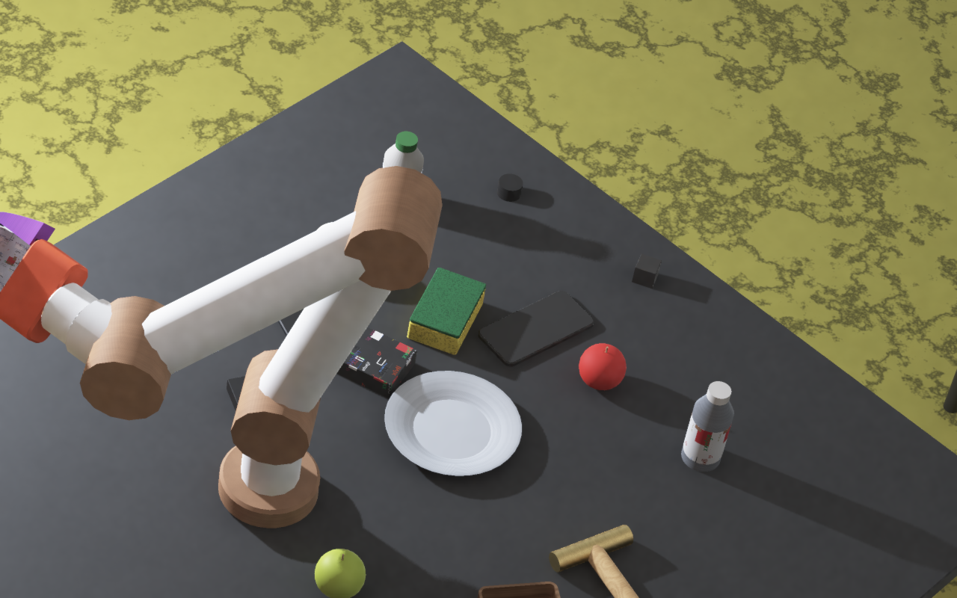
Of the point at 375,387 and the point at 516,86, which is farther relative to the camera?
the point at 516,86

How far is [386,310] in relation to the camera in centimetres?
381.3

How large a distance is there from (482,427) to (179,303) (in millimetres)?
615

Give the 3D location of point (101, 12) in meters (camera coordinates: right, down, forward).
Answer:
(-0.721, -0.548, 5.365)

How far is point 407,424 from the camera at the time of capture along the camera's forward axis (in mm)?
3667

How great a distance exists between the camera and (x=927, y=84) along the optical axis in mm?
5532

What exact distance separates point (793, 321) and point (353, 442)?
157.4 centimetres

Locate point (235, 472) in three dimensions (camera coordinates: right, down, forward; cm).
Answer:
(-30.7, 21.8, 353.8)

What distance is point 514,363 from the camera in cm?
376.7

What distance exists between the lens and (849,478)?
371.2 cm

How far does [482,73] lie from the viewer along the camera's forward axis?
17.667 ft

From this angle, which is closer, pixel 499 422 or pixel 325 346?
pixel 325 346

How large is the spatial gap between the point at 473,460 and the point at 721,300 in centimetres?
48.6

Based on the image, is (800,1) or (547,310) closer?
(547,310)

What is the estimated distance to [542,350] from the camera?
3792 mm

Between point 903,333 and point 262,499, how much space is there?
1.862 meters

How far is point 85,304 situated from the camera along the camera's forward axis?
323.4 centimetres
